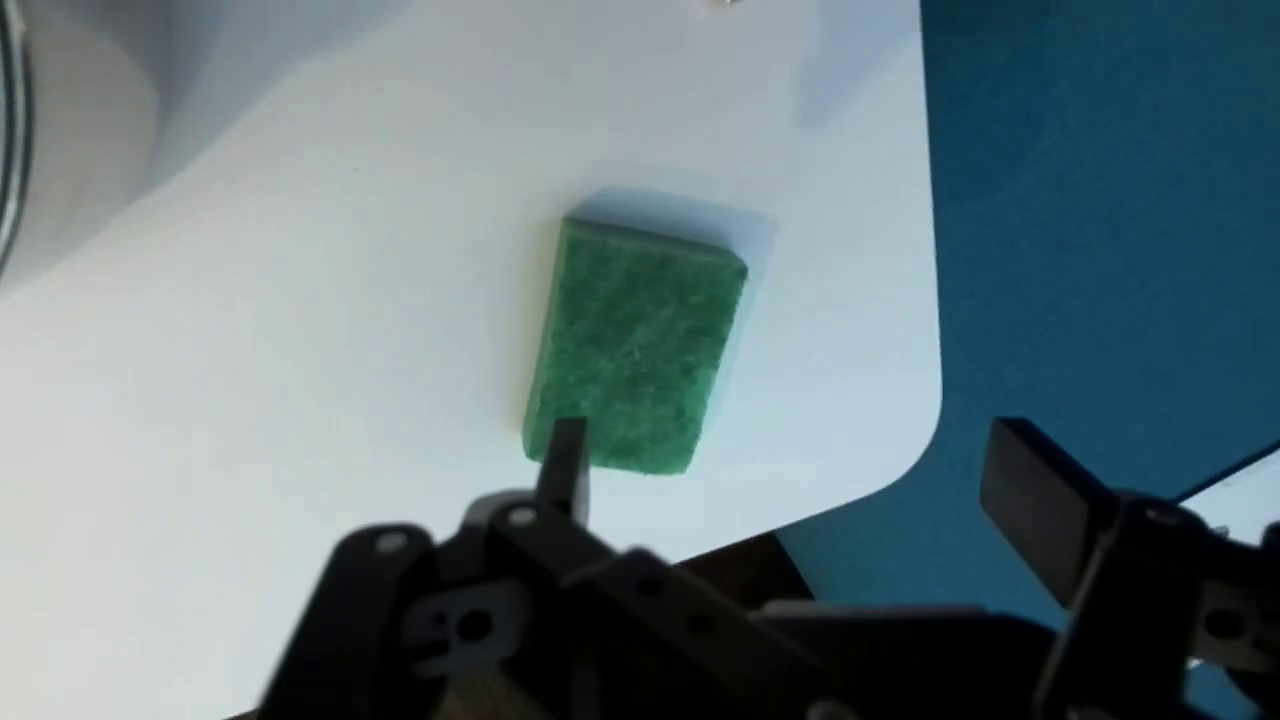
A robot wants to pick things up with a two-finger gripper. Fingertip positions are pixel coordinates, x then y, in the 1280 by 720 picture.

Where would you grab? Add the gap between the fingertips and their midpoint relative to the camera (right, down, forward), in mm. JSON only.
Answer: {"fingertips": [[509, 333], [732, 363]], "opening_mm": 82, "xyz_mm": [-7, -5, 260]}

